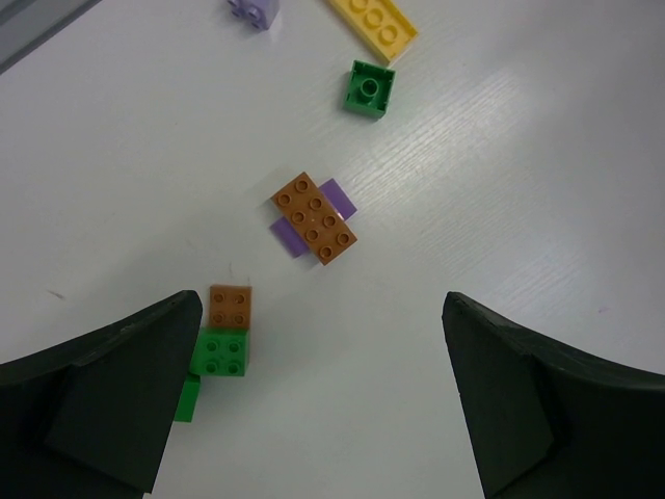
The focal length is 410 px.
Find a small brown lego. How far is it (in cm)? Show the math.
Location: (230, 307)
Edges: (209, 305), (250, 308)
Apparent size = sqrt((250 - 209)^2 + (308 - 305)^2) = 41 px
Physical size ≈ 3.2 cm
Depth = focal length * physical size / apparent size = 410 * 3.2 / 41 = 32.0 cm
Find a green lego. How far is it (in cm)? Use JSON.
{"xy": [370, 87], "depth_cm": 30.3}
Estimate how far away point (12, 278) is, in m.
0.31
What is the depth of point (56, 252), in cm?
30.9
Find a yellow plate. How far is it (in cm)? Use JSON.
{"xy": [374, 23], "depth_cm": 30.0}
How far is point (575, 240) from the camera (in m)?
0.34
